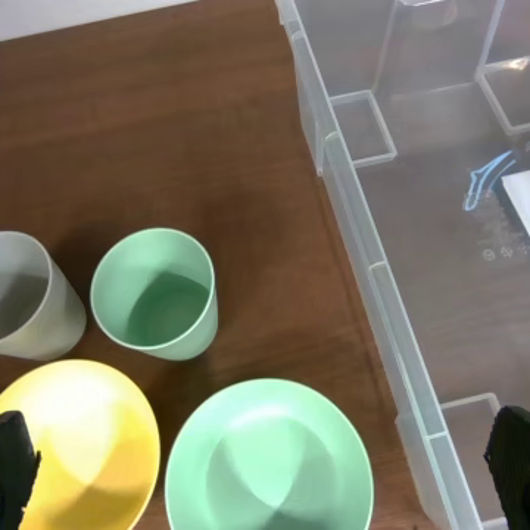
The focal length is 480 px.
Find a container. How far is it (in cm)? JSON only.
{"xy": [465, 93], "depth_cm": 43.7}
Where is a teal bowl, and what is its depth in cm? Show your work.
Location: (270, 471)
Edges: (171, 454), (365, 454)
Apparent size = 365 - 171 = 194 px
Real size ≈ 11.7 cm
Distance = focal length × real size / apparent size = 480 × 11.7 / 194 = 28.9 cm
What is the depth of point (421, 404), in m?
0.210
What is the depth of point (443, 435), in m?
0.201
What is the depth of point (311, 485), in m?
0.314
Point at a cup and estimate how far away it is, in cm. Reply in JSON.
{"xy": [155, 309], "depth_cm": 36.6}
